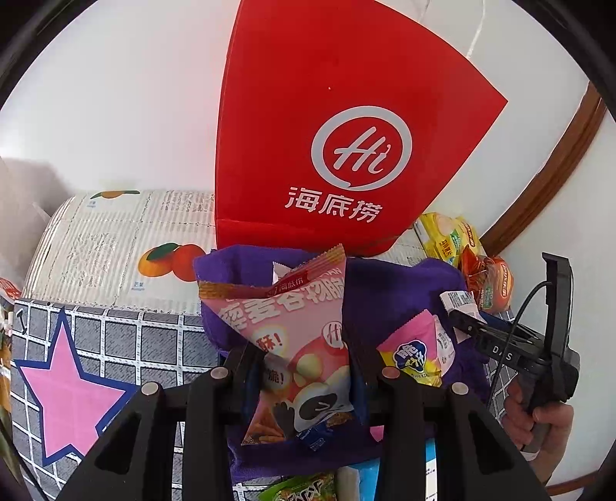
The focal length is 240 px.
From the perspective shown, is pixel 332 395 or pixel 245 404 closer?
pixel 245 404

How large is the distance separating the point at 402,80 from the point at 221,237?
0.745 feet

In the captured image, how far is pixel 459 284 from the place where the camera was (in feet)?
0.992

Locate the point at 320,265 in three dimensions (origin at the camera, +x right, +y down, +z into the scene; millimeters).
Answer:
(8, -1, 115)

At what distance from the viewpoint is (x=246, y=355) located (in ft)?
0.294

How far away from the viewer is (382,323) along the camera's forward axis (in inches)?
10.54

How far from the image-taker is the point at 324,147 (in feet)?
0.539

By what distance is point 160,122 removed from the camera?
8.15 inches

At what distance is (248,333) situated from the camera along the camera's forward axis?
0.306 feet

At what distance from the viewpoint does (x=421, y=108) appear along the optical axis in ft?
0.431

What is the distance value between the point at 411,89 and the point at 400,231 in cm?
17.8

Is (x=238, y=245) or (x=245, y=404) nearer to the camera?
(x=245, y=404)

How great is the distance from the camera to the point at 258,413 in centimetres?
9.4

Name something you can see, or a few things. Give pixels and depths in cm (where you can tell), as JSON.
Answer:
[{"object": "purple cloth bin", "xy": [389, 293], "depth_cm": 28.7}, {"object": "red paper bag", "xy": [331, 139], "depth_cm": 15.8}, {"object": "pink star", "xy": [69, 385]}, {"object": "pink snack packet", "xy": [297, 339], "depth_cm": 9.4}]

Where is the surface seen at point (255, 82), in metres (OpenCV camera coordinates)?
(-0.030, -0.117, 0.114)

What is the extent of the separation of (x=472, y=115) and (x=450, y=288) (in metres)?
0.246

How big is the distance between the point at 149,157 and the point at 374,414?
35.0 cm

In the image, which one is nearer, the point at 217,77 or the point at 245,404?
the point at 245,404
